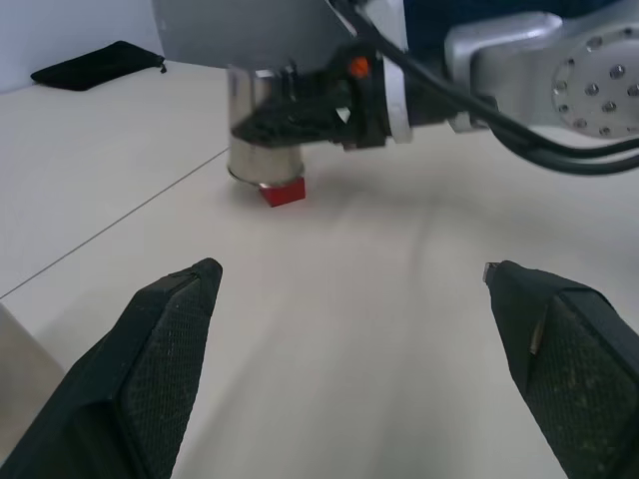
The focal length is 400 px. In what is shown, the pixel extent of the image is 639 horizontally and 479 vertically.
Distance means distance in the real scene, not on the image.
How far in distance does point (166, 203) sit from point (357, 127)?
7.33 inches

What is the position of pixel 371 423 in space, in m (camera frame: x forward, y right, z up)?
(0.182, 0.024, -0.085)

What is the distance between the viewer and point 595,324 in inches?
2.53

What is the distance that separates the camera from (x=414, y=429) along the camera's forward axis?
0.178 meters

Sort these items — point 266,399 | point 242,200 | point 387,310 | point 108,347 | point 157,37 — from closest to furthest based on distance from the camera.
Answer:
point 108,347
point 266,399
point 387,310
point 242,200
point 157,37

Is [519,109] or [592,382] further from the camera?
[519,109]

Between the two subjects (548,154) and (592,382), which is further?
(548,154)

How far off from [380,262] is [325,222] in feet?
0.205

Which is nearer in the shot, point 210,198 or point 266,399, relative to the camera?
point 266,399

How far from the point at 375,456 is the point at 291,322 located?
0.289 ft

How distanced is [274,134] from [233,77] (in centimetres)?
4.7

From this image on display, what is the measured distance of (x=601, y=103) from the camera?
0.199 meters

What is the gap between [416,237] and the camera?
293mm

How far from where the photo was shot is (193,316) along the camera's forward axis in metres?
0.083

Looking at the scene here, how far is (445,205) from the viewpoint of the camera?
324 millimetres

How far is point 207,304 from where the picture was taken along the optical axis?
93 millimetres

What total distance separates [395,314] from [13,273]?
265mm

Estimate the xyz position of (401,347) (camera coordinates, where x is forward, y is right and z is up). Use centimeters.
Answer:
(21.5, 4.5, -5.8)

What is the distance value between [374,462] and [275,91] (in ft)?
0.720

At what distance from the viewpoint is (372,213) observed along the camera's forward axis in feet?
1.049

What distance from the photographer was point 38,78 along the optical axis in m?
0.613

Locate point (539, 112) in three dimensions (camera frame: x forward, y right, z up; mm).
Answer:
(217, 123, 72)

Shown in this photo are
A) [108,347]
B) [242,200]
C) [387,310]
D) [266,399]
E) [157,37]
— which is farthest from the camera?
[157,37]
